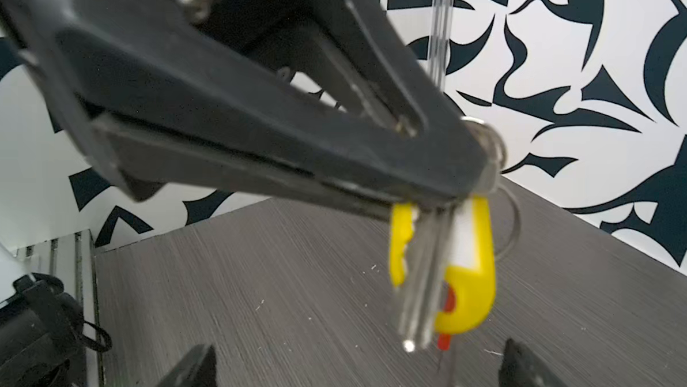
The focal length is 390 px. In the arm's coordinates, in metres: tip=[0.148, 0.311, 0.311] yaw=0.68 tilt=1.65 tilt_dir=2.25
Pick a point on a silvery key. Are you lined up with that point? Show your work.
Silvery key: at (416, 300)
Where the gripper would land if lowered straight down: (357, 361)
Gap right in the image ≈ 0.010 m
Gap up in the image ≈ -0.015 m, ignoring height (the point only appears above the landing spot because of the viewpoint)
Image right, in the arm's axes = (cos(yaw), sin(yaw)) = (cos(0.68), sin(0.68)) = (0.778, 0.629)
Image up, in the arm's axes = (-sin(yaw), cos(yaw)) = (-0.629, 0.778)
Move = gap right * image right + gap up * image up = 0.010 * (0.778, 0.629) + (-0.015) * (-0.629, 0.778) = (0.017, -0.005) m
Target = tip + move = (0.148, 0.311) + (0.017, -0.005) = (0.165, 0.306) m
Length of the move = sqrt(0.017^2 + (-0.005)^2) = 0.018 m
Lined up (within 0.02 m)? 0.018 < 0.02, so yes
